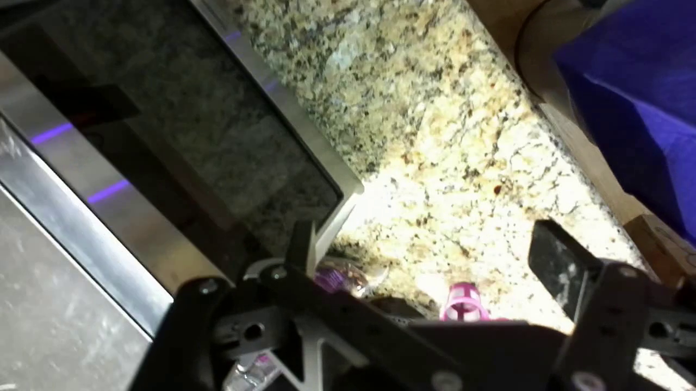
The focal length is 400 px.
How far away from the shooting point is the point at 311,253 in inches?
5.34

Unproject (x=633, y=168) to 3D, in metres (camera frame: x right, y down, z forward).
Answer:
(0.351, -0.035, 0.495)

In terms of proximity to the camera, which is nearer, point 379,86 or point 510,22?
point 379,86

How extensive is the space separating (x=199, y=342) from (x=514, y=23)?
1.26m

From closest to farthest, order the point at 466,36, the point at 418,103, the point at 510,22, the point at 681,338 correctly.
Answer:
the point at 681,338 → the point at 466,36 → the point at 418,103 → the point at 510,22

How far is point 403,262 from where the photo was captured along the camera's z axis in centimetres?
48.0

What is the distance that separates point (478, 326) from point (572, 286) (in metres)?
0.06

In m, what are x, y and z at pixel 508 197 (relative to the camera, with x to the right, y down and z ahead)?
(0.165, 0.001, 0.419)

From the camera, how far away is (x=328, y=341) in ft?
0.29

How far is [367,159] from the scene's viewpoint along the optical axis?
0.44m

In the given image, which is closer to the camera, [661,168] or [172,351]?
[172,351]

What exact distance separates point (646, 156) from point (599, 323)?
50.3 centimetres

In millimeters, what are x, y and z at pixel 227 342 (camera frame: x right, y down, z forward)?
(-34, 41, 111)

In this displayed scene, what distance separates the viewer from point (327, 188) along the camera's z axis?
36.6cm

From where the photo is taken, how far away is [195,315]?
0.318 ft

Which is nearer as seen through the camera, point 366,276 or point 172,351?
point 172,351

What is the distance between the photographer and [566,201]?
406mm

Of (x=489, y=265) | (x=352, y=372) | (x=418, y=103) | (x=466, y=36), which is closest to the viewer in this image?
(x=352, y=372)

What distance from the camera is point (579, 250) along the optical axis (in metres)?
0.13

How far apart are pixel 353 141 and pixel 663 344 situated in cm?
35.2

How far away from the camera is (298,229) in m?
0.15

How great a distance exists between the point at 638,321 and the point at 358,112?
362 mm

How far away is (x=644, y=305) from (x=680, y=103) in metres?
0.34
